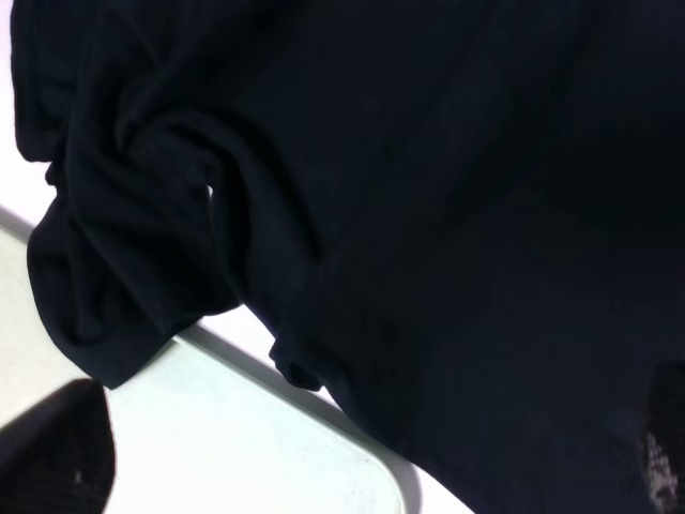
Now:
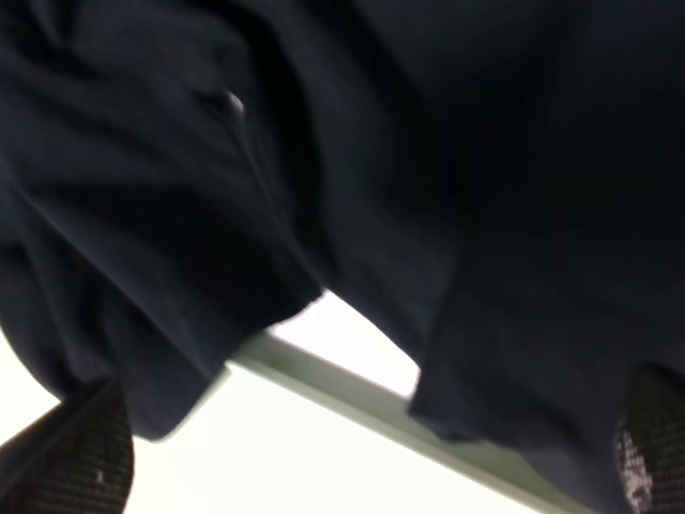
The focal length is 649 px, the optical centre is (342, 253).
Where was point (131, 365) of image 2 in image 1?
[117, 330]
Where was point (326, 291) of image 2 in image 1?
[241, 303]
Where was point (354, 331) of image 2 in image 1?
[251, 329]
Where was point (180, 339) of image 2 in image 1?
[153, 313]
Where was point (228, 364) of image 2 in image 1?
[174, 337]
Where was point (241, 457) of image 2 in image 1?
[168, 404]
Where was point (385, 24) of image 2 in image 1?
[292, 168]
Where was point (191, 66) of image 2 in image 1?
[190, 171]
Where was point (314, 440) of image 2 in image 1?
[216, 395]
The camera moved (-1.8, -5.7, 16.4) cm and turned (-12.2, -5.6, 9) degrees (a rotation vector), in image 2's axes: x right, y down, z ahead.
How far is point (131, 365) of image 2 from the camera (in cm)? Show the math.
Match in image 1: (117, 330)
Lens distortion: small
Corrected for the turn = (117, 330) rotated by (12.2, 5.6, -9) degrees = (191, 220)
Disparity in y = 220 - 365 = -145 px
Pixels from centre = 220 - 253 = -33 px
Depth = (focal length × move down - pixels from centre × move ahead) / disparity = (649 × (-5.7) - (-33) × 16.4) / (-145) = (-3699.3 - (-541.2)) / (-145) = -3158.1 / (-145) = 21.8 cm
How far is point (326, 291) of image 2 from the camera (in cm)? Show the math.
Match in image 1: (241, 303)
Lens distortion: small
Corrected for the turn = (241, 303) rotated by (12.2, 5.6, -9) degrees = (303, 175)
Disparity in y = 175 - 291 = -116 px
Pixels from centre = 175 - 253 = -78 px
Depth = (focal length × move down - pixels from centre × move ahead) / disparity = (649 × (-5.7) - (-78) × 16.4) / (-116) = (-3699.3 - (-1279.2)) / (-116) = -2420.1 / (-116) = 20.9 cm
